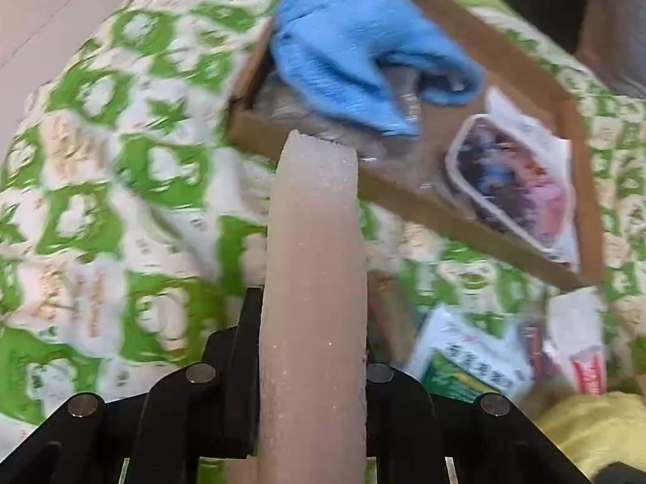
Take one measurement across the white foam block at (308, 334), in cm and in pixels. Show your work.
Real size ≈ 2.3 cm
Edge pixels: (260, 334), (365, 334)
Apparent size = 365 − 260 = 105 px
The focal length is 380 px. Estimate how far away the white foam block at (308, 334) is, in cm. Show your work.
Distance = focal length × real size / apparent size = 380 × 2.3 / 105 = 8.3 cm
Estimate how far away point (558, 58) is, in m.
0.340
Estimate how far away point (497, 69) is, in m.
0.311
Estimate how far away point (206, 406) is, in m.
0.074
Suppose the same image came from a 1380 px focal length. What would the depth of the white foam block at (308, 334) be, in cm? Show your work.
Distance = focal length × real size / apparent size = 1380 × 2.3 / 105 = 30.2 cm
